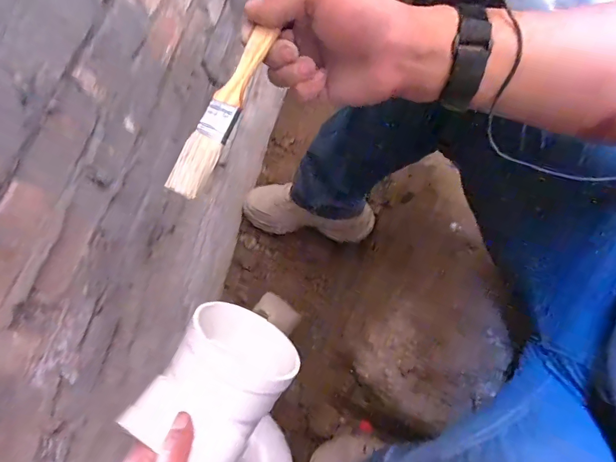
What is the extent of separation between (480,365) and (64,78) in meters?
0.610

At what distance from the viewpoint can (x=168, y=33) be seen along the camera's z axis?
1.582ft

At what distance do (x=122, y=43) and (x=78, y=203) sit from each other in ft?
0.562

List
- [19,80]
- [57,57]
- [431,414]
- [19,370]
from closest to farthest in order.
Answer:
[19,80]
[57,57]
[19,370]
[431,414]

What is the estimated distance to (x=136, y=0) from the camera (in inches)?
16.03

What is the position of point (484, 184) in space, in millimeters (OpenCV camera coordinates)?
(206, -55, 462)

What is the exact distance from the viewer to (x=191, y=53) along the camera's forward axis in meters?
0.560

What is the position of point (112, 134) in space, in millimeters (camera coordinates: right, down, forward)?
(-206, -102, 418)

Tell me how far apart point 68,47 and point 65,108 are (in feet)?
0.164

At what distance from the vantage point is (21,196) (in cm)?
31.9

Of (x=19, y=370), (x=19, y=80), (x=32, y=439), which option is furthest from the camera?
(x=32, y=439)

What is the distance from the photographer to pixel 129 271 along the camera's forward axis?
0.506 m

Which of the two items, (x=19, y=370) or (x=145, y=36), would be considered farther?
(x=145, y=36)

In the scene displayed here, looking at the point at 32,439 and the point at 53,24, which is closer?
the point at 53,24

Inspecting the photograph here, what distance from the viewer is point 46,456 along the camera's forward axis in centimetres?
41.9

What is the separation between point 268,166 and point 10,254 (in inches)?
25.46

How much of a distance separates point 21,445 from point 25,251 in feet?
0.673

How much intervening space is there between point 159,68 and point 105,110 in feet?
0.380

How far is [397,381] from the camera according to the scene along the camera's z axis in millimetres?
600

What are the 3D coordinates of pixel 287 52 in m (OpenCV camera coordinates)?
(-0.015, -0.135, 0.299)

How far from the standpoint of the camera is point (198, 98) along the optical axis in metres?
0.584

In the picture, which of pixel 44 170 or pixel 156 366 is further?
pixel 156 366

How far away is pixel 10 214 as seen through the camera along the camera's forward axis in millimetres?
314
